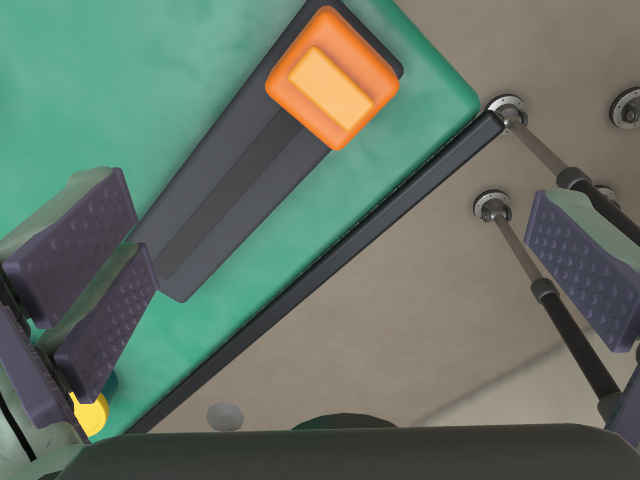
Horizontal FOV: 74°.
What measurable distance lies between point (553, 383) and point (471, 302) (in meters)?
0.41

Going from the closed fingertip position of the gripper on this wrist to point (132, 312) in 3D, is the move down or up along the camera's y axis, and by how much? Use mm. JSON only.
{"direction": "down", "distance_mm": 27}

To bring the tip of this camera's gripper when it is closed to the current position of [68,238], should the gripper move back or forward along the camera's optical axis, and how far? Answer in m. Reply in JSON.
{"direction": "back", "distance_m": 0.036}

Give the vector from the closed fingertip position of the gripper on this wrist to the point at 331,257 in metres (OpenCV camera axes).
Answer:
(0.005, 0.020, 0.212)

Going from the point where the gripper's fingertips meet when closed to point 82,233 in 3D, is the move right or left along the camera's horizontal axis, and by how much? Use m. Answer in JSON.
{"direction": "left", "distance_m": 0.062}

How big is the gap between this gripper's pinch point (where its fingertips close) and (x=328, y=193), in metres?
0.19

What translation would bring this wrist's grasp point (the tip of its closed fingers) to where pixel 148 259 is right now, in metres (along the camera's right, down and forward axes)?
(-0.060, 0.012, 0.004)

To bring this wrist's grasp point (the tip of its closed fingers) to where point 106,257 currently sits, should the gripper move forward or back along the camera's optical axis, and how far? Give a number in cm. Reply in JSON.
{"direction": "back", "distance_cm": 1.9}

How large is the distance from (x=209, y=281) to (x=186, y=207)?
89mm

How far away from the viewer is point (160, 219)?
0.31 meters

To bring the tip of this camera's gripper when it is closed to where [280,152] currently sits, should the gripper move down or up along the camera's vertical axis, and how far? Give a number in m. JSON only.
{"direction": "up", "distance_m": 0.053}

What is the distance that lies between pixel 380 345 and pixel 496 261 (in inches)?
19.46

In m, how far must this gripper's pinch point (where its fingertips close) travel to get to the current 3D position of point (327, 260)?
0.22

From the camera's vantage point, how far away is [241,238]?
1.057ft

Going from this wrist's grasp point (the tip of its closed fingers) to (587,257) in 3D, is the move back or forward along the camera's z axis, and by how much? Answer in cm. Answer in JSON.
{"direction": "back", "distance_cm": 3.0}

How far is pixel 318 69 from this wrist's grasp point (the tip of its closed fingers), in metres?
0.11

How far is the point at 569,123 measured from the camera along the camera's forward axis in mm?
1030

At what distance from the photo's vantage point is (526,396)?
57.49 inches

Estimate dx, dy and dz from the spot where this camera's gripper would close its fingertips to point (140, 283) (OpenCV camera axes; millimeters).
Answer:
(-60, 19, -2)

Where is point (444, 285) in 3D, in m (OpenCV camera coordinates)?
(0.392, 0.143, 1.329)
